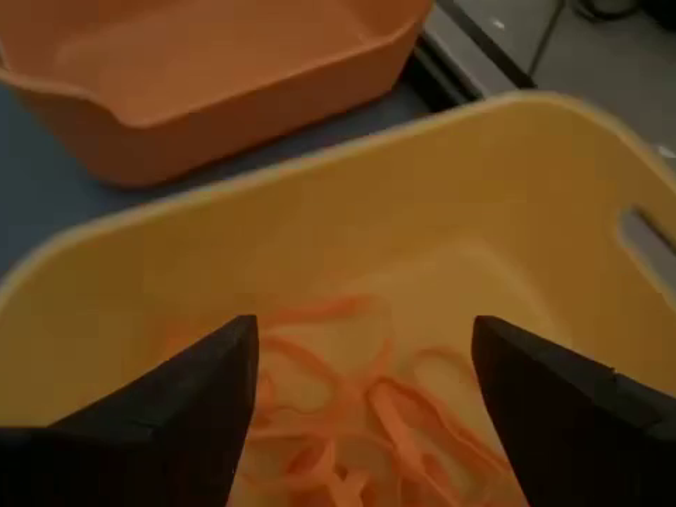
Could you work out the distance between the orange basket located at (197,71) and the surface at (293,148)? Use cm. No need to be exact. Return JSON.
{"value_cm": 8}
Could you work out the distance between the surface at (400,278) and the yellow-orange basket located at (535,240)? Use cm. No need to be exact. Return JSON.
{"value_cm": 6}
Could you work out the distance between the surface at (111,342) and the surface at (566,228)? Use cm. No need to be exact. Return JSON.
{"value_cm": 17}
Could you work out the distance between the surface at (611,128) and the surface at (533,202)? Use cm. No need to be exact. Return JSON.
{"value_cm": 4}
The yellow-orange basket located at (535,240) — depth? Use cm. No need to be exact. Return JSON.
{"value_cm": 20}
From the camera, how far is the orange basket located at (197,71)? Use cm. No need to be exact. Return JSON.
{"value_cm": 26}
Quick sanity check: the surface at (293,148) more than 10 cm out from the camera? Return JSON.
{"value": true}
